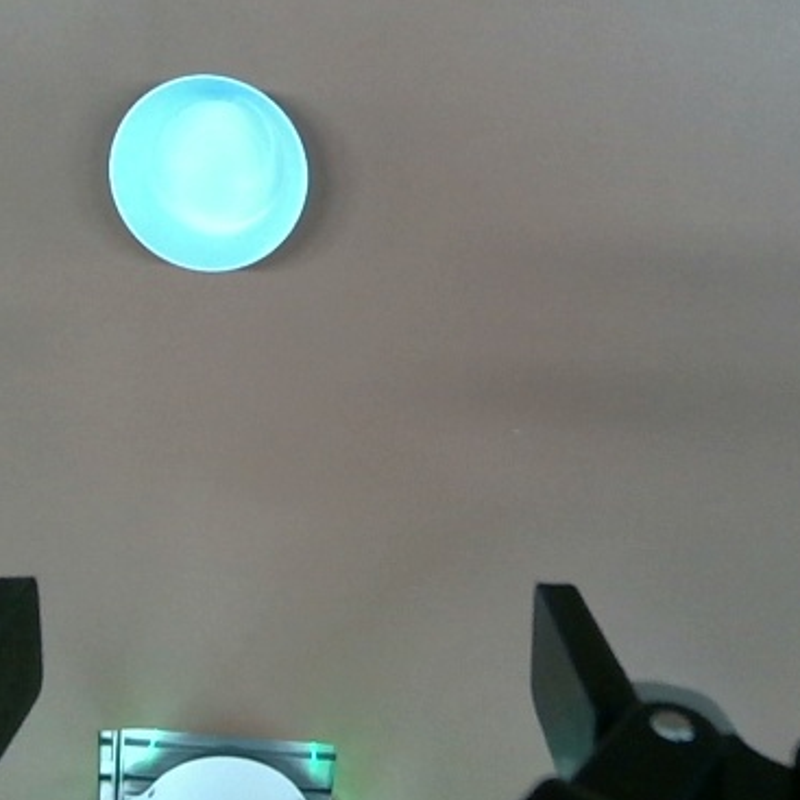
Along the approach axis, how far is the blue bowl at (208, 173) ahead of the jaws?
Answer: 40.3 cm in the pointing direction.
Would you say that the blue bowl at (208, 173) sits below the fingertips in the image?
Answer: No.
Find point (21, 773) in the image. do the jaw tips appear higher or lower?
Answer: The jaw tips are higher in the image.
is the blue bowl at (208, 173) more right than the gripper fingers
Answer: no
